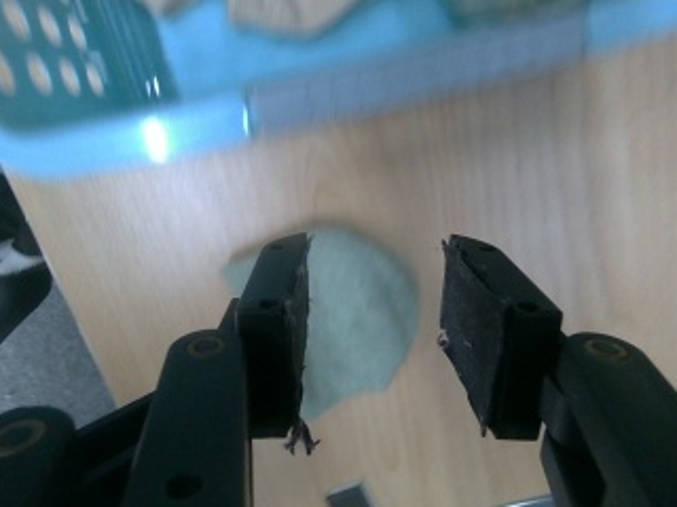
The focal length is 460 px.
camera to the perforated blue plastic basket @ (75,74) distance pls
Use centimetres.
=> About 14.5 centimetres.
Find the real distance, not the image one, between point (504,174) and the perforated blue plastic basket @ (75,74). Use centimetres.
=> About 16.6 centimetres.
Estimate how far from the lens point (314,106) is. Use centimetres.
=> About 10.7 centimetres.
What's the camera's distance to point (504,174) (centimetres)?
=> About 19.8 centimetres.
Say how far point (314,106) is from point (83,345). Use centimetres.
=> About 92.9 centimetres.
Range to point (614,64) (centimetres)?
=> About 18.7 centimetres.
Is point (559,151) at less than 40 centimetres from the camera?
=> Yes.
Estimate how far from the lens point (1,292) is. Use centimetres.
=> About 40.3 centimetres.
